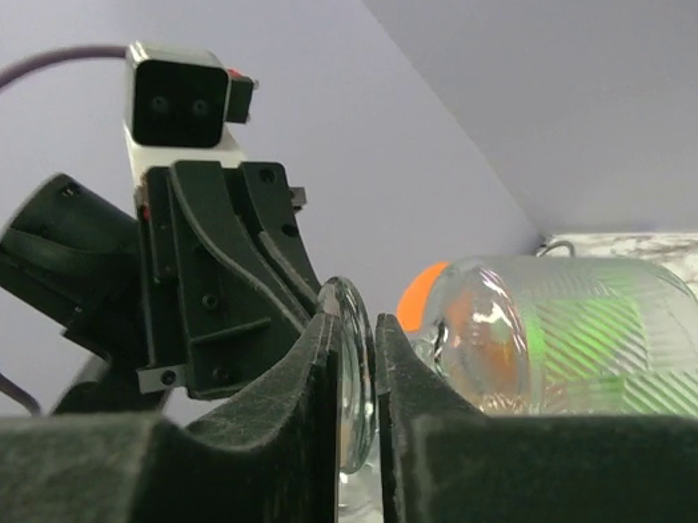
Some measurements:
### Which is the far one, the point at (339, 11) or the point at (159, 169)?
point at (339, 11)

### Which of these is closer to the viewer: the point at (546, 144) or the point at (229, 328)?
point at (229, 328)

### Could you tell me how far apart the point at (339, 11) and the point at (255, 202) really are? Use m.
0.716

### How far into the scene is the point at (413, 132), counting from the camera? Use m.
0.909

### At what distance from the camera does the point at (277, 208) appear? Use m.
0.232

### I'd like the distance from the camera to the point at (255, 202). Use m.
0.228

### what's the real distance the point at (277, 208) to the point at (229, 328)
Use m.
0.056

